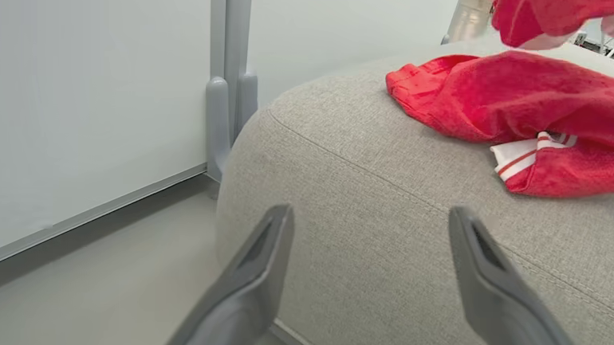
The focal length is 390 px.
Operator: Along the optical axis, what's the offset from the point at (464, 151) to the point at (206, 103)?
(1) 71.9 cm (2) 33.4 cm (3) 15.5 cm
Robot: (2) 33.4 cm
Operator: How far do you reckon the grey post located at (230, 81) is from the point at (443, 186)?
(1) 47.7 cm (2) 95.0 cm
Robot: (1) 47.7 cm
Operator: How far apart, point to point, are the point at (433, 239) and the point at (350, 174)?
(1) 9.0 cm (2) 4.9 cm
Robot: (1) 9.0 cm
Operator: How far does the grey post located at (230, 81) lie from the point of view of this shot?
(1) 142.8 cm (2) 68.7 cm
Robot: (2) 68.7 cm
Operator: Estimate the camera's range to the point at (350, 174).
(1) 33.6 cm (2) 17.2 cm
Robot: (1) 33.6 cm
